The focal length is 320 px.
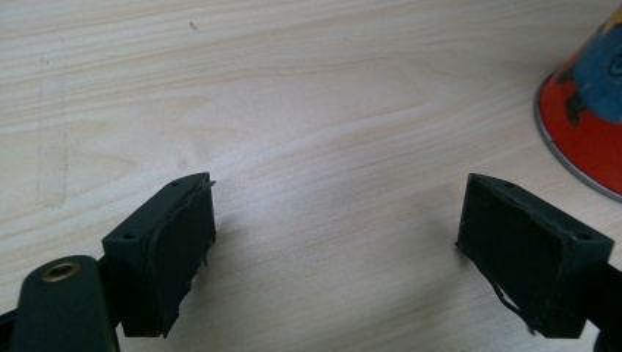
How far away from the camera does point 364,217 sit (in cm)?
10.6

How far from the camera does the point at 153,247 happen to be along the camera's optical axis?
0.06 meters

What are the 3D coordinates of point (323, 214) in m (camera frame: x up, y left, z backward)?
(-0.013, -0.004, -0.107)

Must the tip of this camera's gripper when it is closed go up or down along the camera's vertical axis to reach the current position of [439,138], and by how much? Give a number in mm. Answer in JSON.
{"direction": "up", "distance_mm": 22}

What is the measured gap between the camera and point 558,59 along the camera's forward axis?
143 millimetres

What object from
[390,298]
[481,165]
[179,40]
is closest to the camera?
[390,298]

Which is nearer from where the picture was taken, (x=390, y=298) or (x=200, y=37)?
(x=390, y=298)

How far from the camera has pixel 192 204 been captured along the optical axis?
76 millimetres

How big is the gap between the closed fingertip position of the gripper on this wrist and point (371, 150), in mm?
22

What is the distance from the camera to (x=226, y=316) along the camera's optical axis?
9.2 cm

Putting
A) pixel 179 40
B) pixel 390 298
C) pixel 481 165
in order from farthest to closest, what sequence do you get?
pixel 179 40
pixel 481 165
pixel 390 298

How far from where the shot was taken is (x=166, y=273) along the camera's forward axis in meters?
0.06

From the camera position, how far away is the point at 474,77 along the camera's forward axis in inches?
5.41

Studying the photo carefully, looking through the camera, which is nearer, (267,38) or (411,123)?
(411,123)

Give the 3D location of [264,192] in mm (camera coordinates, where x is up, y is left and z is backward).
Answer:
(-6, 16, -110)

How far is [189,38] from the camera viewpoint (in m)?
0.14

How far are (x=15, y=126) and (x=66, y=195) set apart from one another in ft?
0.14

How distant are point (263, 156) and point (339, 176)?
2.9 centimetres

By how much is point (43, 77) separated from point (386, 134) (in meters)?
0.14

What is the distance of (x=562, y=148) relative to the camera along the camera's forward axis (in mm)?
116

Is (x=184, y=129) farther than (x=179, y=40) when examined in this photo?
No

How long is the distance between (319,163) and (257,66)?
0.180 feet

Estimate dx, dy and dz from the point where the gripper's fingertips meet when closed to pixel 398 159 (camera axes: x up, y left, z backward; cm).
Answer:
(1.4, -2.2, -0.4)

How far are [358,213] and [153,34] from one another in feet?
0.41

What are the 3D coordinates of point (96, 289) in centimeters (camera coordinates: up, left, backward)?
(-1.8, 3.5, -5.1)

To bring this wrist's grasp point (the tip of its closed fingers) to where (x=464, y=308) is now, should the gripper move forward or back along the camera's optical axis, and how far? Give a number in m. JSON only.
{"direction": "back", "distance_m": 0.020}
